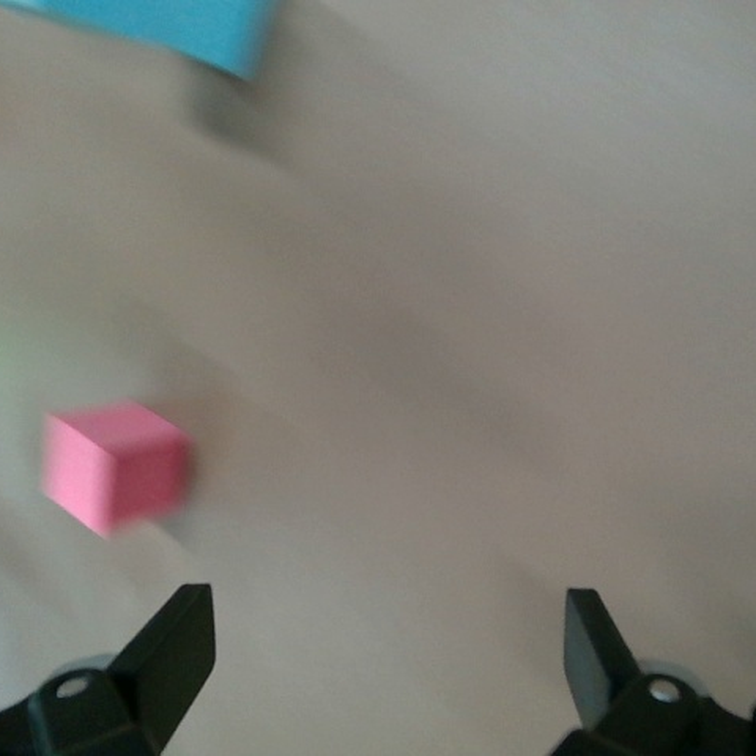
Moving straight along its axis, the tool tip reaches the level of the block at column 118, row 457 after 21.3 centimeters.
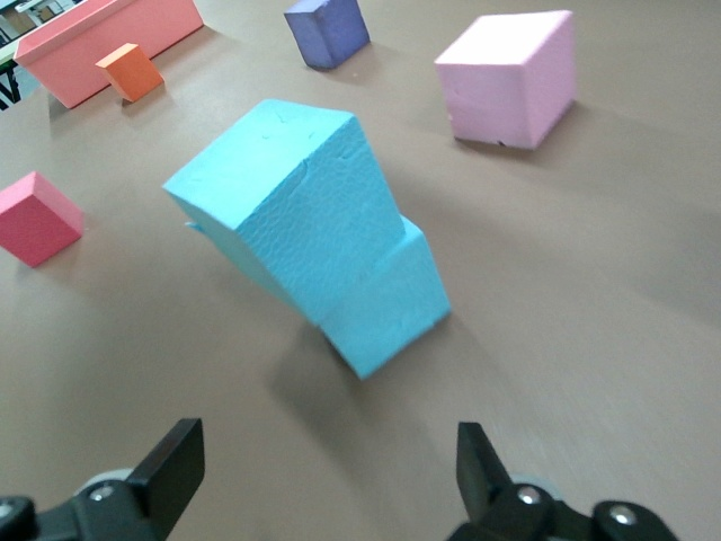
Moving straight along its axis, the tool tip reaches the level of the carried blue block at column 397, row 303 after 5.1 centimeters.
